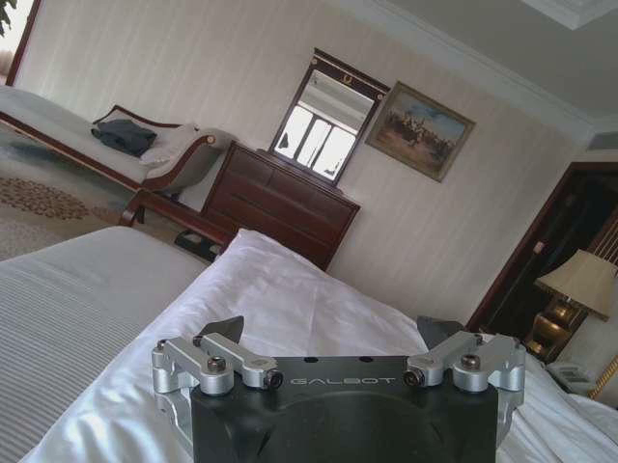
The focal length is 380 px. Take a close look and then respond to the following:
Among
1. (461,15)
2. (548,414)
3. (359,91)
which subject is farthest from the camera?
(359,91)

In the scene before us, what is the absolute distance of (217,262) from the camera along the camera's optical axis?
132.2cm

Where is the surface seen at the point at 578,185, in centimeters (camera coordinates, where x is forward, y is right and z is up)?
(334.5, 237.3, 45.3)

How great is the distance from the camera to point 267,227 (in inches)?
124.03

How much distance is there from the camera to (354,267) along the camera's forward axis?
3686 mm

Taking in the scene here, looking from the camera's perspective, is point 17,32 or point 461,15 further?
point 17,32

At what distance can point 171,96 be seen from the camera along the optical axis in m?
3.418

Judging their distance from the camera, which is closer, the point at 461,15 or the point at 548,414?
the point at 548,414

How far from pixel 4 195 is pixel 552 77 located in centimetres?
398.4

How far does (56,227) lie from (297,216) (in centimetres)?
166.3

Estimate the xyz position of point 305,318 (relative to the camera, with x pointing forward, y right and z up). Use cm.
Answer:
(108.8, -1.5, -23.5)

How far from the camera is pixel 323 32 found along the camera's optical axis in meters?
3.295

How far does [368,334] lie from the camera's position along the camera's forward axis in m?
1.232

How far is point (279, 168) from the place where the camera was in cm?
304.7

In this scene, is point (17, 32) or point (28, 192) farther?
point (17, 32)

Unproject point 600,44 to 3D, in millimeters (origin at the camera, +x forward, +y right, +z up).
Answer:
(2400, 1833, 1219)

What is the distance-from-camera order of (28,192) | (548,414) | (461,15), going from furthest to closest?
(461,15) → (28,192) → (548,414)

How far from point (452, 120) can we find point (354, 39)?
112.1 cm

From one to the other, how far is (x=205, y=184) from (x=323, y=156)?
1121mm

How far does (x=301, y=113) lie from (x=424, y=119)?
1100 mm

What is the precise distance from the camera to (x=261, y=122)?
3.450 metres

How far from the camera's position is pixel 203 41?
332.4 cm

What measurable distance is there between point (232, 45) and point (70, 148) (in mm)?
1584
